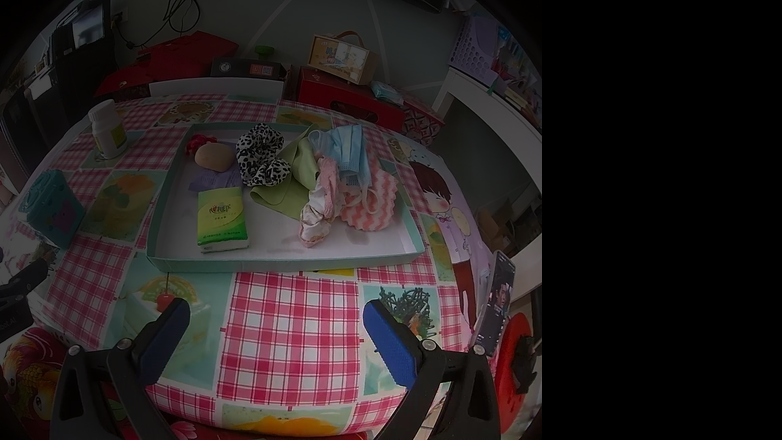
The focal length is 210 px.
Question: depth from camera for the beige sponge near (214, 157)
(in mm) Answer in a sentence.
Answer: The beige sponge near (214, 157) is at a depth of 228mm.

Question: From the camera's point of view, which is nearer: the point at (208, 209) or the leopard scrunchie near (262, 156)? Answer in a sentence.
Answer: In the depth comparison of the point at (208, 209) and the leopard scrunchie near (262, 156), the closer one is the point at (208, 209).

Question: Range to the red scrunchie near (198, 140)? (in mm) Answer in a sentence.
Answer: The range from the camera to the red scrunchie near (198, 140) is 252mm.

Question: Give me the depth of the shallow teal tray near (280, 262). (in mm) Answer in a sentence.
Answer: Relative to the camera, the shallow teal tray near (280, 262) sits at a depth of 178mm.

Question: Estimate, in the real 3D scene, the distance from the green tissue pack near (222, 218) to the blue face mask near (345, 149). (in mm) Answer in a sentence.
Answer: The real-world distance between the green tissue pack near (222, 218) and the blue face mask near (345, 149) is approximately 163mm.

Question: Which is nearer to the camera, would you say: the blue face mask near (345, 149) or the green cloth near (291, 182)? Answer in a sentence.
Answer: For the blue face mask near (345, 149) versus the green cloth near (291, 182), closer to the camera is the blue face mask.

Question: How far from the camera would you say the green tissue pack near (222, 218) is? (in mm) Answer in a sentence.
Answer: The distance from the camera to the green tissue pack near (222, 218) is 192mm.

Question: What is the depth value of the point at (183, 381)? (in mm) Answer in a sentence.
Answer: By my estimate, the point at (183, 381) is 132mm from the camera.

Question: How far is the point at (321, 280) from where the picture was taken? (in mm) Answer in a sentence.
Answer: The point at (321, 280) appears at a camera distance of 200mm.

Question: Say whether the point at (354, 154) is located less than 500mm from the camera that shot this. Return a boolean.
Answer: true

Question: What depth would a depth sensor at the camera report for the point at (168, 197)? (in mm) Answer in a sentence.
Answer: Seen from the camera, the point at (168, 197) lies at a depth of 214mm.

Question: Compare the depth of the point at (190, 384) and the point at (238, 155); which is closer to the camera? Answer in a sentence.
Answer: The nearer to the camera, of the point at (190, 384) and the point at (238, 155), is the point at (190, 384).

